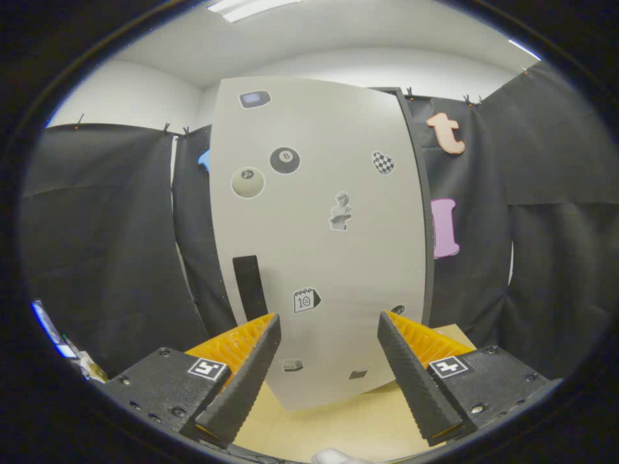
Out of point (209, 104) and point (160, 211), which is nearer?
point (160, 211)

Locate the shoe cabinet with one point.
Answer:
(323, 258)

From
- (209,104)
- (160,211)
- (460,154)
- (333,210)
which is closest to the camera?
(333,210)

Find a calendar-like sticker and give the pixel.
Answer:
(305, 300)

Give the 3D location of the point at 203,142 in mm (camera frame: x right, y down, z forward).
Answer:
(-664, -629, 1043)

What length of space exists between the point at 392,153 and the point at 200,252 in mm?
1070

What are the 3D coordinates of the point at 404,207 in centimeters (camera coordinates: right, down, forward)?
(17.4, -5.3, 35.1)

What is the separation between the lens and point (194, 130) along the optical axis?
106.0cm

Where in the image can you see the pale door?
(316, 212)

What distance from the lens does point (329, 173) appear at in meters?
0.302

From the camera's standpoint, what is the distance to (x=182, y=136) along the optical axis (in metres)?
1.066

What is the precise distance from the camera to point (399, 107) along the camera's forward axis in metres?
0.344

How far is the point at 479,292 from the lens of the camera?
79.5cm

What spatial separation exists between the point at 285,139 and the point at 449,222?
2.912 ft

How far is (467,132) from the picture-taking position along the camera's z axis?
2.500 feet

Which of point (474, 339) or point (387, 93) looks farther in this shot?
point (474, 339)

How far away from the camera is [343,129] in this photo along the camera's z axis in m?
0.306

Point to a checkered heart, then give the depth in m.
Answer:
(383, 163), 0.334 m

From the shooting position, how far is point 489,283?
77.5 centimetres

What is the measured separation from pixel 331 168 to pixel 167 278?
109.5 centimetres

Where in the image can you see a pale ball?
(247, 183)

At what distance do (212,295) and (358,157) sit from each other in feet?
3.575

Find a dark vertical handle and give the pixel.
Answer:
(249,287)
